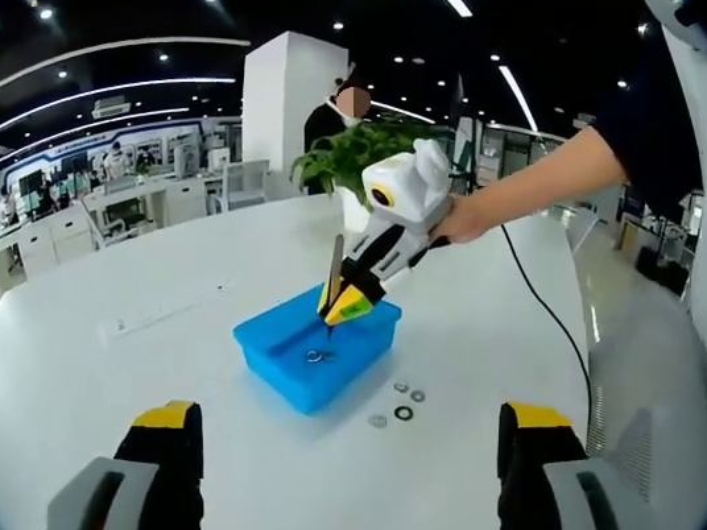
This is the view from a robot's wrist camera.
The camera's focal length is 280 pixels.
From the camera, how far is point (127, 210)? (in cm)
258.8
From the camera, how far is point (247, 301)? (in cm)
42.7
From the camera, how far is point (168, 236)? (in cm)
74.2
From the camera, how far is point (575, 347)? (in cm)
32.5
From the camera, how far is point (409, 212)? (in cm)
24.9
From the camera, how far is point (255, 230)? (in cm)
79.9
